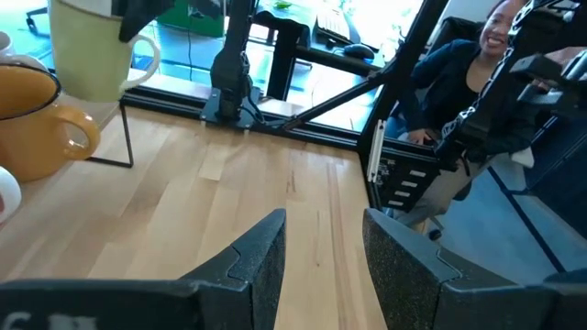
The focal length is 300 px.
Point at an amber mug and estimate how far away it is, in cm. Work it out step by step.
Pixel: (38, 147)
Edge pixels: (49, 73), (49, 174)
Span in the image = 174 - 73 = 101 px
True span ≈ 12.0 cm
Depth = focal length × true span / span in the image = 300 × 12.0 / 101 = 35.6 cm
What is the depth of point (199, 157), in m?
0.657
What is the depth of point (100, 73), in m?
0.383
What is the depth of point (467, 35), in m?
1.473
